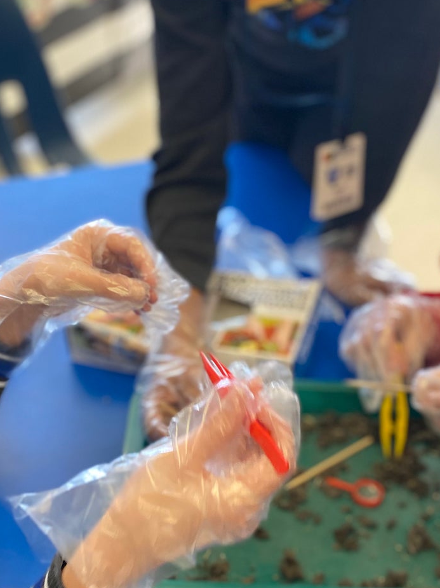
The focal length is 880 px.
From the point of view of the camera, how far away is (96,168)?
1600 millimetres

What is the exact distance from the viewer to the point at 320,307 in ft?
4.26

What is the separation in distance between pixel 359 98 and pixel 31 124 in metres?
0.88

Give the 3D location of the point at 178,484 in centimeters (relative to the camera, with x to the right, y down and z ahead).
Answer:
(-3, 14, 66)

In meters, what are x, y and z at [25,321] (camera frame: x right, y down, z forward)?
(-0.20, 0.03, 0.89)

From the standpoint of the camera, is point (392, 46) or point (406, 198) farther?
point (406, 198)

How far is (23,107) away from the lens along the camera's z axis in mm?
3101

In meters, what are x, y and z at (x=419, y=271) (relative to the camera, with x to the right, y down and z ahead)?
(0.57, -0.06, 2.58)

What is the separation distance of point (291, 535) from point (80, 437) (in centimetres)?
28

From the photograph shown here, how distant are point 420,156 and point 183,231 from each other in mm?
1990

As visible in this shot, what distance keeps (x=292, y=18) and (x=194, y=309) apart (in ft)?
1.44

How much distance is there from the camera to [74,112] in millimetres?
3292

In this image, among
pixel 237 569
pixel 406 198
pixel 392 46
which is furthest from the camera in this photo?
pixel 406 198

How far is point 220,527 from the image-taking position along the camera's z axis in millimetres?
660

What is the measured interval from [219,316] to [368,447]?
12.3 inches

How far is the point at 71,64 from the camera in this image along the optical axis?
3170 millimetres

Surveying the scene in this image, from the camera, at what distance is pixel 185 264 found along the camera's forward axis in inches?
48.9

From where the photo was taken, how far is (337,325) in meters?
1.27

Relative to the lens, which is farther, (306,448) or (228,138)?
(228,138)

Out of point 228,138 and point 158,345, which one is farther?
point 228,138

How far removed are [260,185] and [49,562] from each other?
96 centimetres

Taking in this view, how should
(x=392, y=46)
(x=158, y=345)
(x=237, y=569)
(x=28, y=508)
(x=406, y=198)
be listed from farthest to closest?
(x=406, y=198)
(x=392, y=46)
(x=158, y=345)
(x=237, y=569)
(x=28, y=508)

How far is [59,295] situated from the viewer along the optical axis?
85 centimetres
